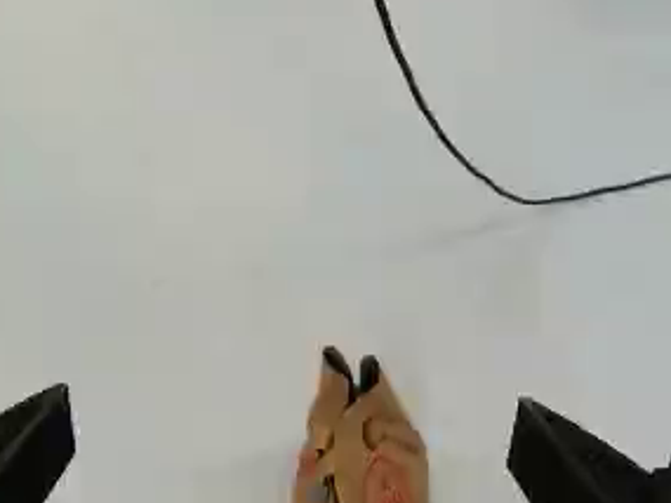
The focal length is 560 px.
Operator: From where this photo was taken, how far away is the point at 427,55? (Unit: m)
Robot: 1.393 metres
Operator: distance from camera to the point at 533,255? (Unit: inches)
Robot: 42.6 inches
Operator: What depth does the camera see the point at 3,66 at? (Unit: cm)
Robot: 135.4 centimetres
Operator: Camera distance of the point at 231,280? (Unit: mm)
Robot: 1033 millimetres
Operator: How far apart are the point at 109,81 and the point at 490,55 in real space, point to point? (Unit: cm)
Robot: 90.8 centimetres
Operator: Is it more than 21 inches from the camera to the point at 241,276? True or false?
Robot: True
